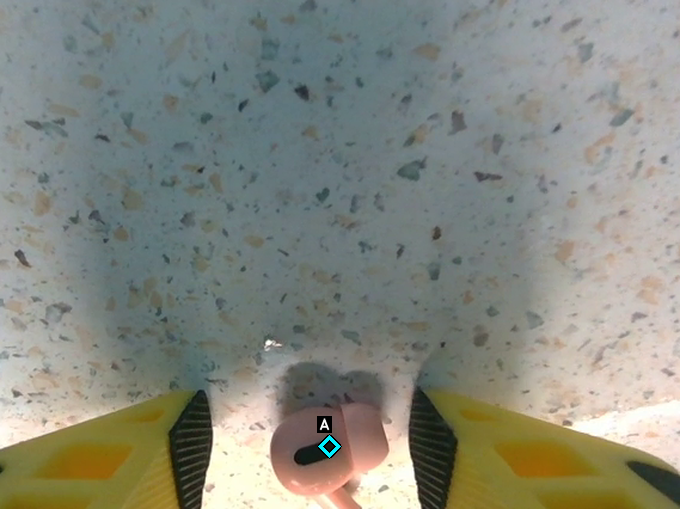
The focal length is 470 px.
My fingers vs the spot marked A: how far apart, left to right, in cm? 0.4 cm to the right
